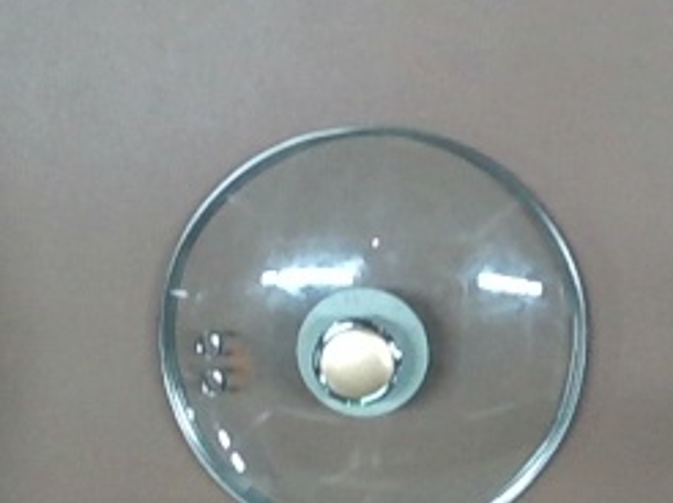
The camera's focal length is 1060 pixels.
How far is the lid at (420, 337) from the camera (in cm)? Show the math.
True size: about 23.9 cm
Endpoints: (162, 337), (584, 337)
Size in pixels = 584 - 162 = 422 px
Depth = focal length * true size / size in pixels = 1060 * 23.9 / 422 = 60.0 cm
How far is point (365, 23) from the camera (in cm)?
58.1
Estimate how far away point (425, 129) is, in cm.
58.6
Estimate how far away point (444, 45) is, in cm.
58.0
